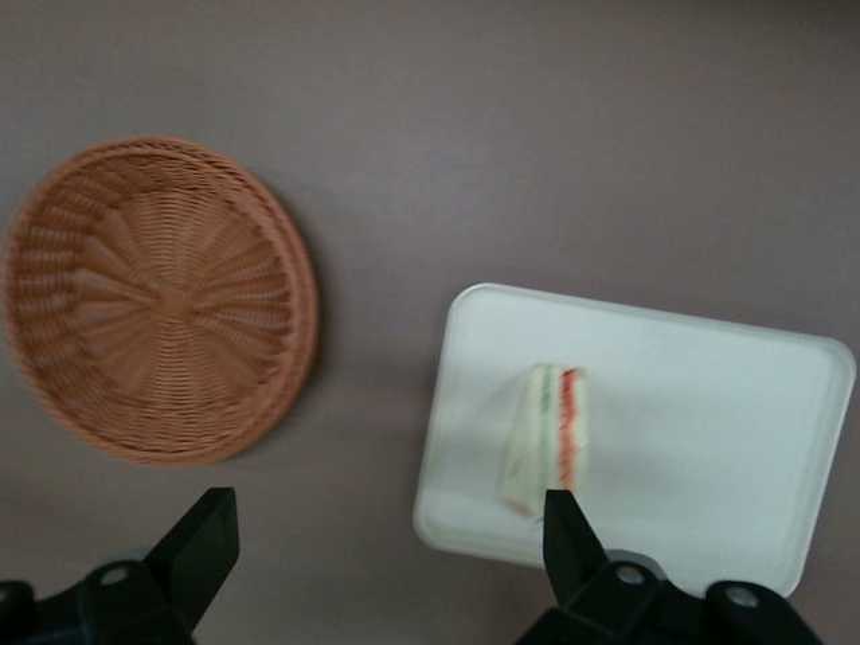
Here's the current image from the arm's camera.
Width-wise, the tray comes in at 23.9cm.
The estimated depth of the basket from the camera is 50.1cm.
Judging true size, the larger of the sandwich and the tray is the tray.
